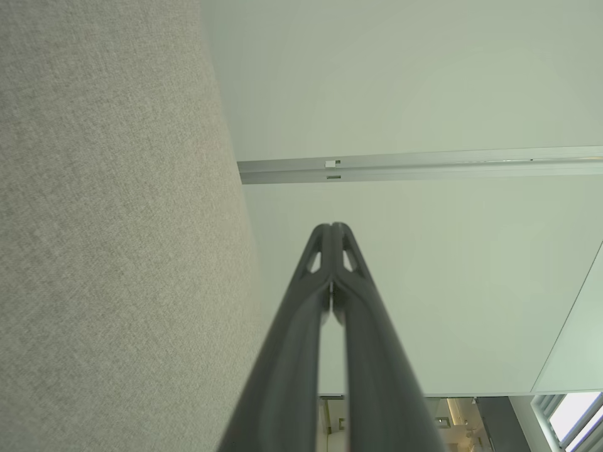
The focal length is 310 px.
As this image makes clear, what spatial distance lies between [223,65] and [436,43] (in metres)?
0.445

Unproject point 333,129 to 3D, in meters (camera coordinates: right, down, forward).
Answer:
(0.076, -0.227, 0.700)

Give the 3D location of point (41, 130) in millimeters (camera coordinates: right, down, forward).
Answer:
(-125, -46, 149)

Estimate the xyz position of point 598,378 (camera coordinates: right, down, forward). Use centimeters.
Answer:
(132.3, 68.9, 123.3)

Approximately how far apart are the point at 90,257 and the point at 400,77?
2.149ft

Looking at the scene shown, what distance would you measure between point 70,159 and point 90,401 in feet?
0.444

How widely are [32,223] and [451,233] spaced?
91.2cm

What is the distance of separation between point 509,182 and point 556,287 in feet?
1.612

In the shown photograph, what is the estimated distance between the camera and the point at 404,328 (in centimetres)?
109.4

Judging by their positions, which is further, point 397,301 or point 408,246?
point 397,301

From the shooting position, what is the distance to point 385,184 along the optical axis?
784mm

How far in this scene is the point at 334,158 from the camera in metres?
0.747

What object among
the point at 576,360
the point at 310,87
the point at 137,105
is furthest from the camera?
the point at 576,360

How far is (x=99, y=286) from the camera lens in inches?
7.28

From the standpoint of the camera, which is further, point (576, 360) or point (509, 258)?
point (576, 360)

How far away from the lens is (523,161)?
0.728m

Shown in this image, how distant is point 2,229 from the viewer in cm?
13.4

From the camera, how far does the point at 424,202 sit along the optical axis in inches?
31.77

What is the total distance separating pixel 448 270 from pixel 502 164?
0.366 metres

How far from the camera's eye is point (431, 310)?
1.043m

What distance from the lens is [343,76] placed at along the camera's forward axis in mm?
636

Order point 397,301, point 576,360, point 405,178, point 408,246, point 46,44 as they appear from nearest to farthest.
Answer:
point 46,44, point 405,178, point 408,246, point 397,301, point 576,360

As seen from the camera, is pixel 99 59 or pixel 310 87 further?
pixel 310 87
